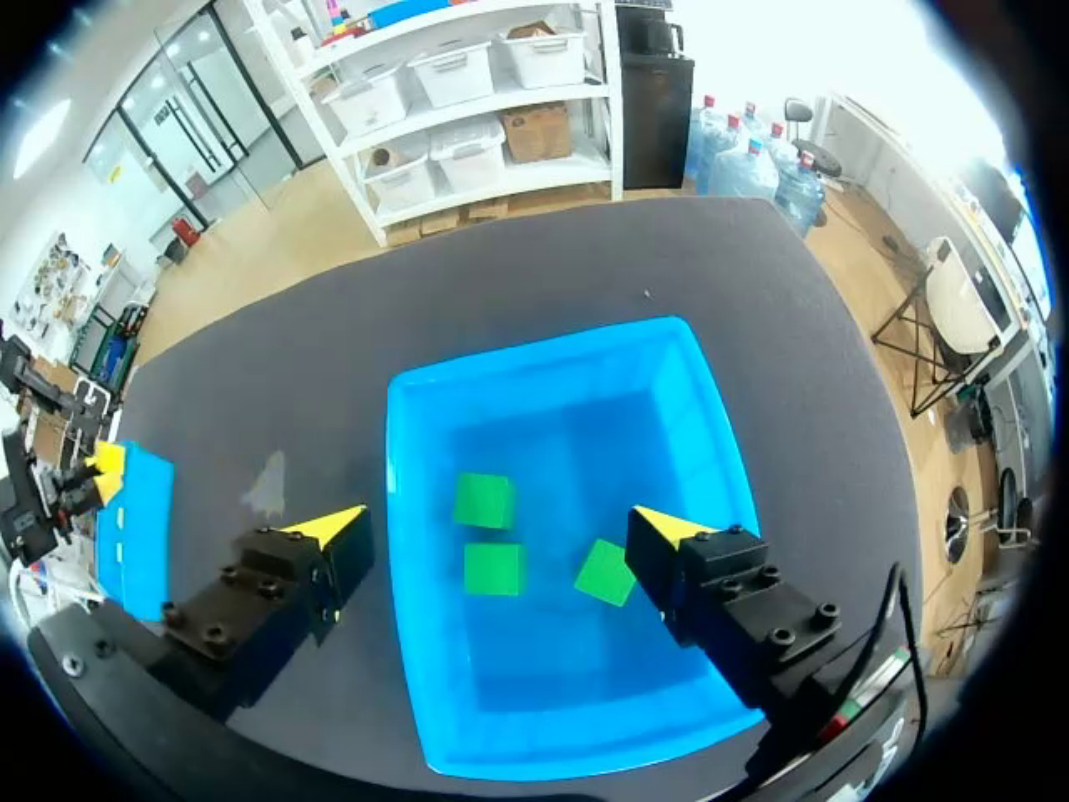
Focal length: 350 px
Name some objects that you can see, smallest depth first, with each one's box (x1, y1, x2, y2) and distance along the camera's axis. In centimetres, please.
green cube: [575, 540, 636, 607]; 15.8 cm
blue plastic bin: [386, 317, 762, 780]; 16.1 cm
green cube: [464, 543, 524, 596]; 17.0 cm
green cube: [453, 473, 516, 530]; 19.0 cm
large water bottle: [710, 137, 778, 202]; 85.2 cm
large water bottle: [695, 114, 745, 195]; 96.9 cm
large water bottle: [685, 95, 728, 180]; 99.6 cm
white plastic storage box: [431, 117, 506, 192]; 113.6 cm
white plastic storage box: [357, 132, 436, 211]; 116.9 cm
cardboard box: [501, 102, 573, 164]; 118.9 cm
cardboard box: [419, 209, 459, 236]; 143.4 cm

